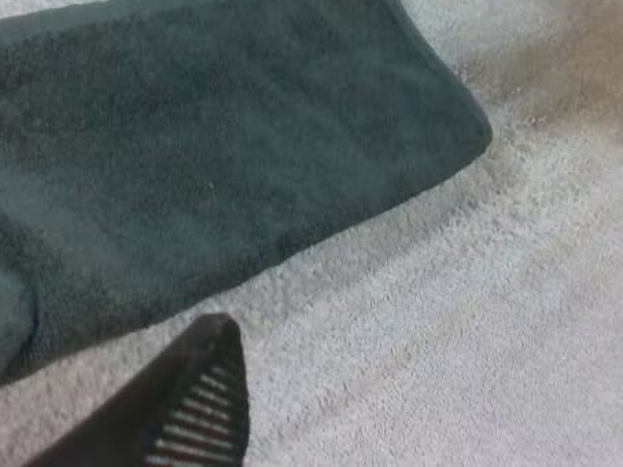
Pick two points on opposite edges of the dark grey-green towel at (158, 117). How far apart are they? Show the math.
True span: about 14.1 cm
Opposite edges: (109, 1), (230, 286)
Span in pixels = sqrt((230 - 109)^2 + (286 - 1)^2) = 310 px
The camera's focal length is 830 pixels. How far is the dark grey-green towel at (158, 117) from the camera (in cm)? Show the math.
Depth = focal length * true span / span in pixels = 830 * 14.1 / 310 = 37.8 cm
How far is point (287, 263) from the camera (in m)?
0.369
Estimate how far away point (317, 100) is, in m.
0.414
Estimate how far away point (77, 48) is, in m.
0.362
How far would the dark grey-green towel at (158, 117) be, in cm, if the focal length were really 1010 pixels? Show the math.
Depth = focal length * true span / span in pixels = 1010 * 14.1 / 310 = 45.9 cm
